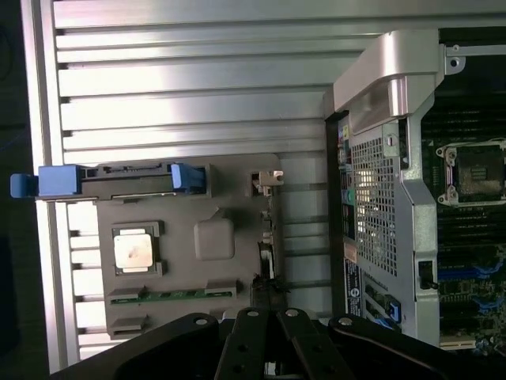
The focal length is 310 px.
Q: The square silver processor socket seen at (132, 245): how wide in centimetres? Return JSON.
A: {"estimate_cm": 4.2}
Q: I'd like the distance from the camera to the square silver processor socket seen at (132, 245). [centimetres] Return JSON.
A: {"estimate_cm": 35.2}
